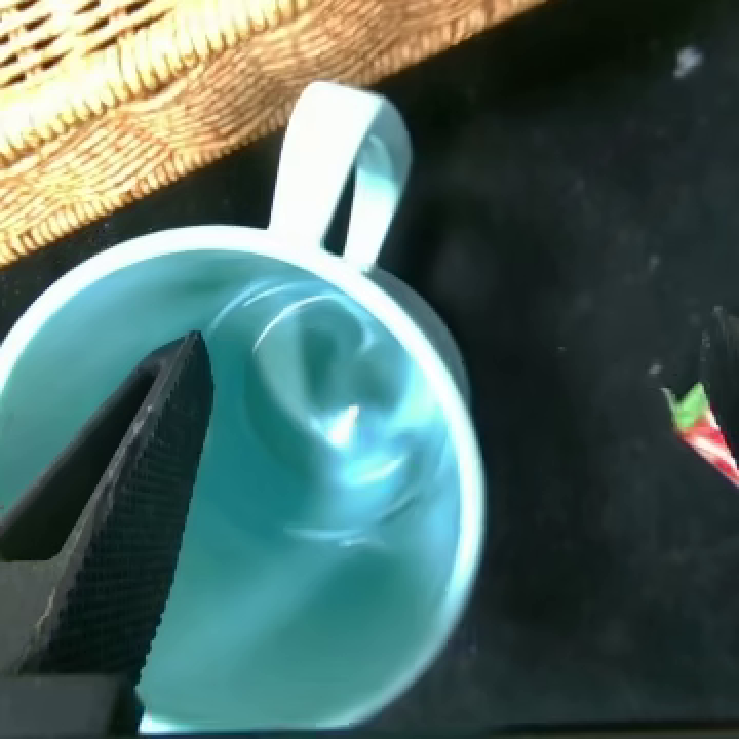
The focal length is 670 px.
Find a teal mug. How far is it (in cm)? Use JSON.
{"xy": [335, 522], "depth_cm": 17.7}
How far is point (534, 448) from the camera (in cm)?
18.6
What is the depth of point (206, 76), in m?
0.13
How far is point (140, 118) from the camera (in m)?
0.14
